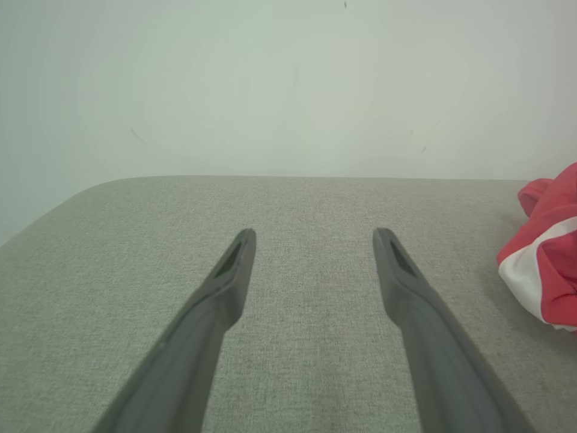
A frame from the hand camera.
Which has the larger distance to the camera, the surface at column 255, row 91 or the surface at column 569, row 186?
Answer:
The surface at column 255, row 91.
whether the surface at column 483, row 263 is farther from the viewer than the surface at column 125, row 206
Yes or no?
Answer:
No.
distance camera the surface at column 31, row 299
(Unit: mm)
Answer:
Roughly 248 mm.
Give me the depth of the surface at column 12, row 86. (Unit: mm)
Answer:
Roughly 579 mm.
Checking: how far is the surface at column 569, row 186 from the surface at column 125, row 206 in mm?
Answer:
Roughly 466 mm.
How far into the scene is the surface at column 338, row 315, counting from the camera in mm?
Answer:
Roughly 214 mm.
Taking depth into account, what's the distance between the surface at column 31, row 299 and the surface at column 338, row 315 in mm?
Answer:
Roughly 256 mm.
